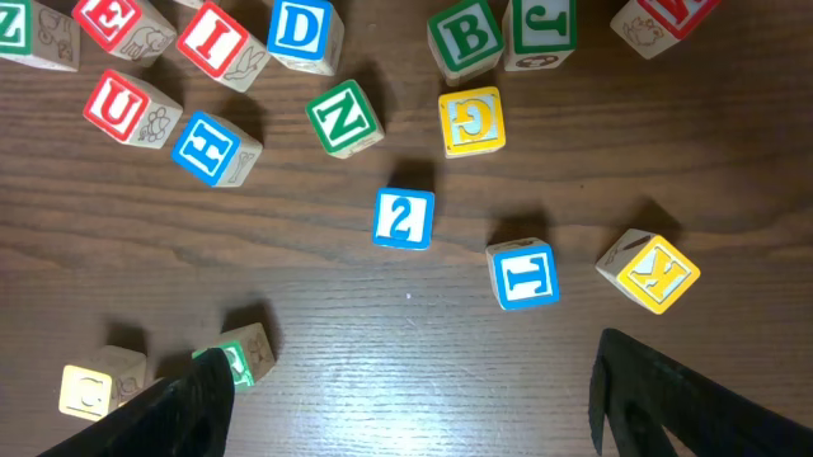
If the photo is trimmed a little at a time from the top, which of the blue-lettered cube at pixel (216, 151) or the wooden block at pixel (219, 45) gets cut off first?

the wooden block

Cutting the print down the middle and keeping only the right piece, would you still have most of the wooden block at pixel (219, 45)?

no

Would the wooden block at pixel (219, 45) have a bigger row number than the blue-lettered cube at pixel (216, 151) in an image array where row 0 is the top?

no

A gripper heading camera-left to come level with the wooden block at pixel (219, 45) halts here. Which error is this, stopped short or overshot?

stopped short

